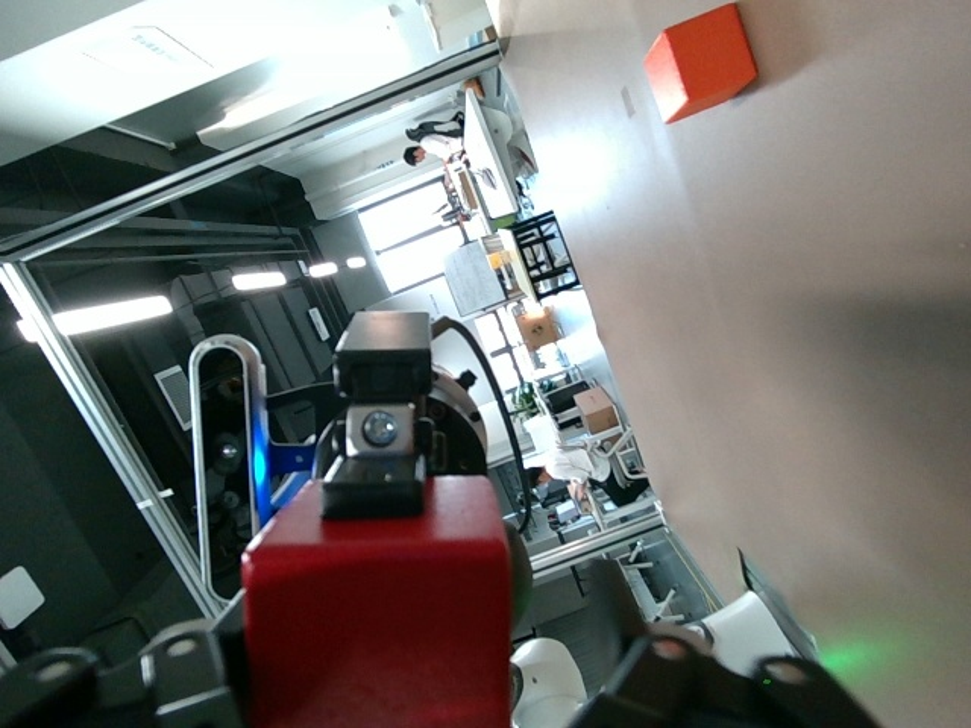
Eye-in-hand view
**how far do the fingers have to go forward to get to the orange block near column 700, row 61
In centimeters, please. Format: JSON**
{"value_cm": 23.5}

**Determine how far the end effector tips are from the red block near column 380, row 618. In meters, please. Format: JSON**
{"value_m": 0.051}

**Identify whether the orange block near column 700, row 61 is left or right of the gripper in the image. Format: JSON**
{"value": "right"}

